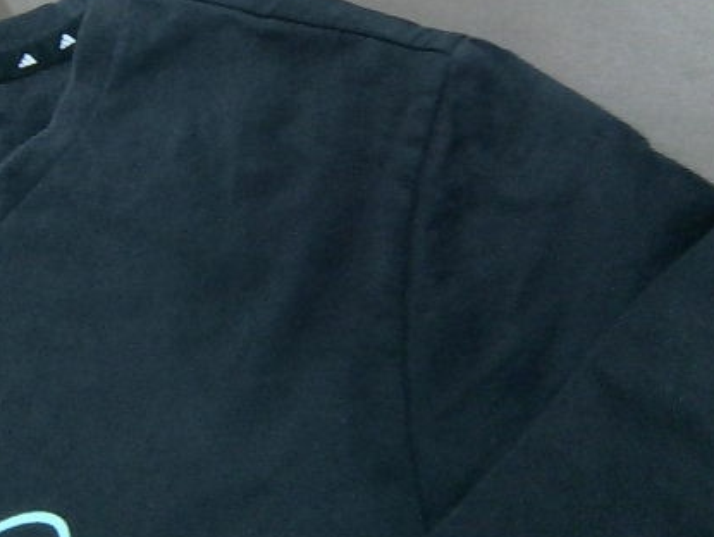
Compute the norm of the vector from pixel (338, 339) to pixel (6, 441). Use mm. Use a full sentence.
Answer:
The estimated distance from pixel (6, 441) to pixel (338, 339) is 126 millimeters.
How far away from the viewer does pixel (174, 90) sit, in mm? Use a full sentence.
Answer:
The estimated depth of pixel (174, 90) from the camera is 282 millimeters.
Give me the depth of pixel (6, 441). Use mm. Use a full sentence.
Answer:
Pixel (6, 441) has a depth from the camera of 275 millimeters.
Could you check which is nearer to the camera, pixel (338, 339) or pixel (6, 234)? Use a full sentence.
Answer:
Between pixel (338, 339) and pixel (6, 234), the one that comes first in depth is pixel (338, 339).
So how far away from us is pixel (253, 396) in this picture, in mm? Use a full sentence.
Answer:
Seen from the camera, pixel (253, 396) lies at a depth of 250 millimeters.
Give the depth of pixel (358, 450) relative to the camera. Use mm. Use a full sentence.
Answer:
In this image, the depth of pixel (358, 450) is roughly 233 millimeters.
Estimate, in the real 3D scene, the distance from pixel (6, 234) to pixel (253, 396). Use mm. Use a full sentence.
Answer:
Pixel (6, 234) and pixel (253, 396) sit about 118 millimeters from each other.
